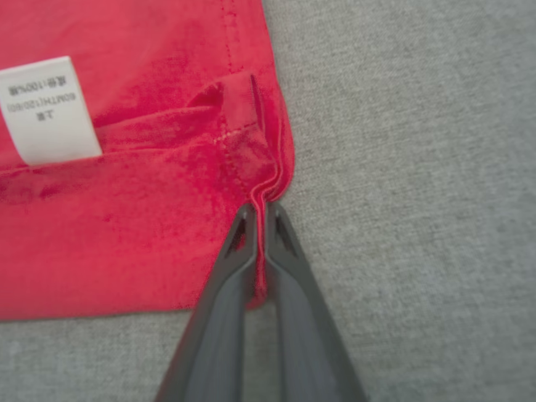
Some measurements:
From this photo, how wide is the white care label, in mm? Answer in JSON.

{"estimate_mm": 26}

